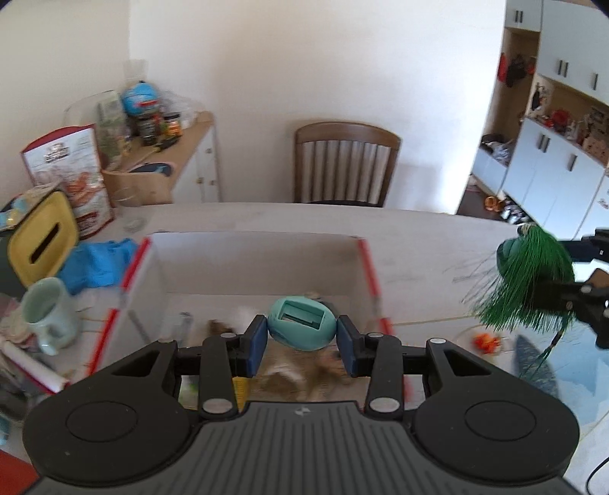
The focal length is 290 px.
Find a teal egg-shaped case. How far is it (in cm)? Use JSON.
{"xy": [300, 323], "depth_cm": 14.8}
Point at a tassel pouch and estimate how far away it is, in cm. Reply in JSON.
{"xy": [524, 265], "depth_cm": 13.2}
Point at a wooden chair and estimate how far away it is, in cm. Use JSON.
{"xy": [343, 167], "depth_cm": 119.9}
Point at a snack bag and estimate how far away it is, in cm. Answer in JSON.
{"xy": [68, 175], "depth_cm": 39.5}
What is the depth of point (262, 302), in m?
0.41
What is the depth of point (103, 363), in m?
0.21
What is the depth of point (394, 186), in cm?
135.6
